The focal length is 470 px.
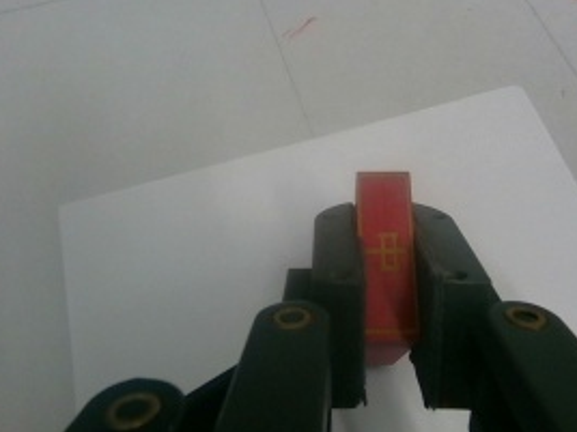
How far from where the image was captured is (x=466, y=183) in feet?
0.440

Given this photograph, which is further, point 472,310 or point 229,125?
point 229,125

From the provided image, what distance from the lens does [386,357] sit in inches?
3.86

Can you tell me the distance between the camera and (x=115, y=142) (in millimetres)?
151

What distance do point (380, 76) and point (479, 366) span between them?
0.356 feet

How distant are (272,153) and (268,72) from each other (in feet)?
0.105

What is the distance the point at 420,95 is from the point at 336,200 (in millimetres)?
47

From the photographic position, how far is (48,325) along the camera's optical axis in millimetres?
130

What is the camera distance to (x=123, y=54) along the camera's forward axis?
0.542 ft

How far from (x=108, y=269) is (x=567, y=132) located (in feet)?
0.470

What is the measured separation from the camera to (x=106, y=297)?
0.131 metres

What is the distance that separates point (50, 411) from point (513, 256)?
0.413ft

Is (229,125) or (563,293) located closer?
(563,293)

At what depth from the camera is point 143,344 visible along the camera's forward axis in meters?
0.125

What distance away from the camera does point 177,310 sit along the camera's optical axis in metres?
0.127

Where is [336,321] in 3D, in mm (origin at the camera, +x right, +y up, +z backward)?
(8, -18, -77)

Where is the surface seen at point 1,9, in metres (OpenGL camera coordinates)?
(-0.101, 0.073, -0.177)

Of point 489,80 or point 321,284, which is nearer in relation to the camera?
point 321,284

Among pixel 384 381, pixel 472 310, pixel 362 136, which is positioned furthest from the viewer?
pixel 362 136

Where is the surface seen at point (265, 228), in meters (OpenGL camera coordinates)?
(-0.006, -0.004, -0.135)

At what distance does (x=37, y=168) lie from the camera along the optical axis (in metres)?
0.150

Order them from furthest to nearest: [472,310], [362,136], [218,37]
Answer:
[218,37], [362,136], [472,310]
